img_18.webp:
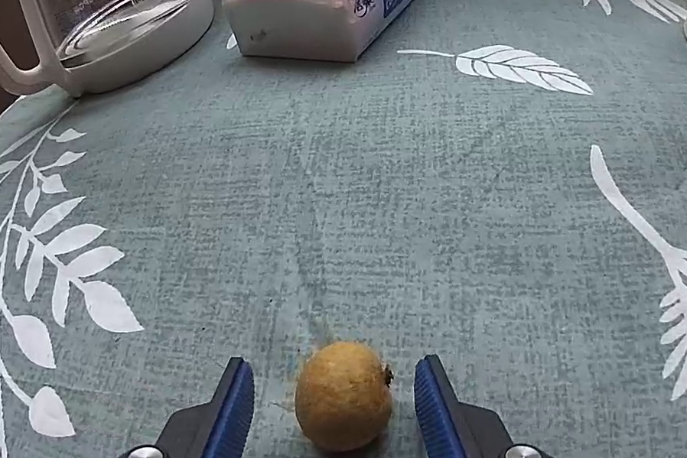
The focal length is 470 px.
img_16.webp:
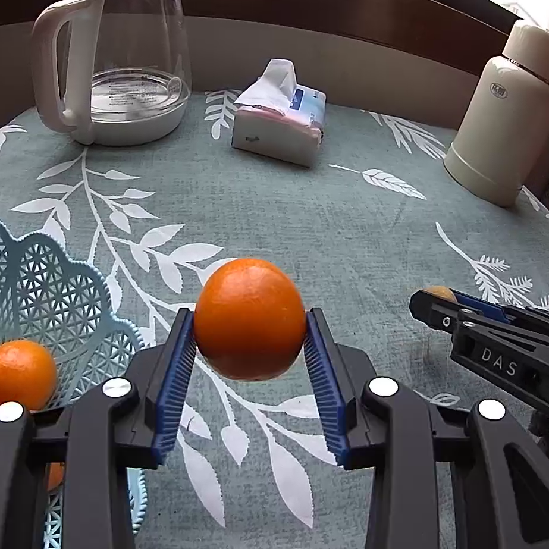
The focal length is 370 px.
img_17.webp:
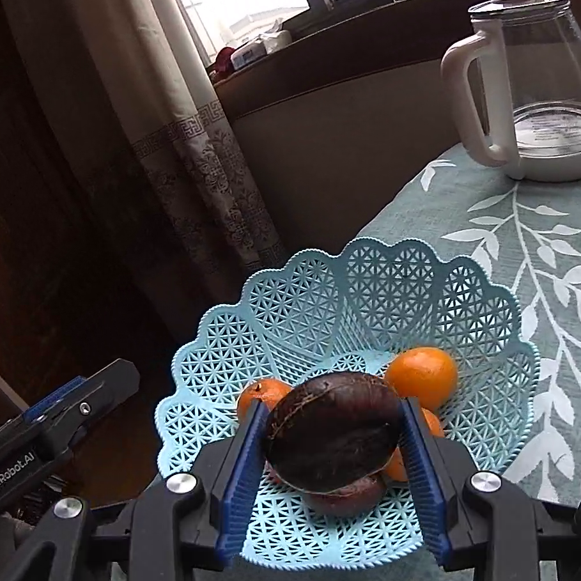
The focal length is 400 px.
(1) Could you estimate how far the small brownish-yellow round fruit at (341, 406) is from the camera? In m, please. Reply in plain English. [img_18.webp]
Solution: That's 0.111 metres.
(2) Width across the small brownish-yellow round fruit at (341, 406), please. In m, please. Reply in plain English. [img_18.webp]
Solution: Approximately 0.025 metres.
